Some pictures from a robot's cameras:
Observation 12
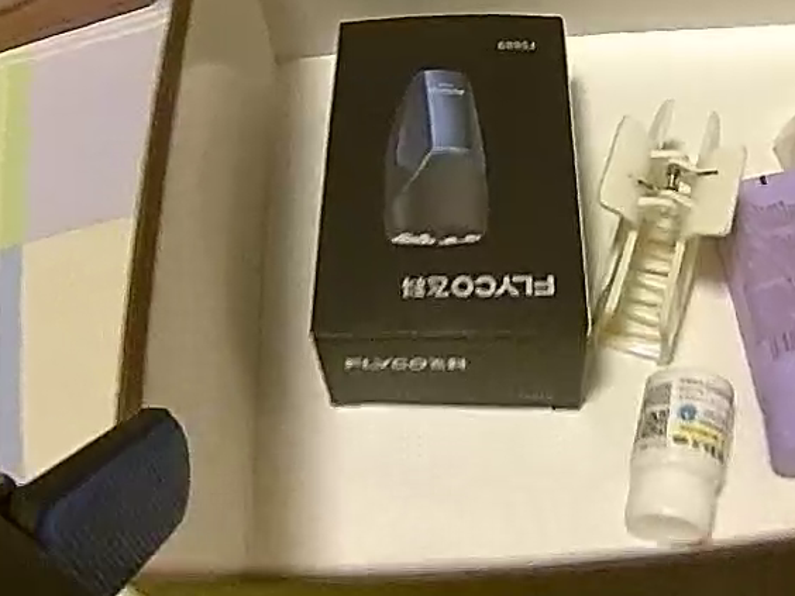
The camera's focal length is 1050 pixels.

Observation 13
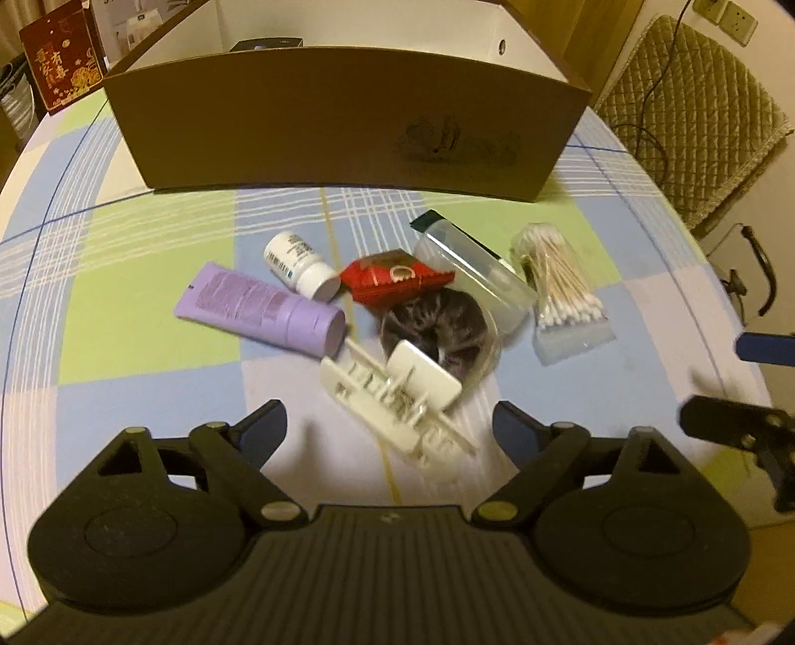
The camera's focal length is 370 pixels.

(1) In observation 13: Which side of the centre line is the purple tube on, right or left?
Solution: left
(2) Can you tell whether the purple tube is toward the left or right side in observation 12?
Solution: right
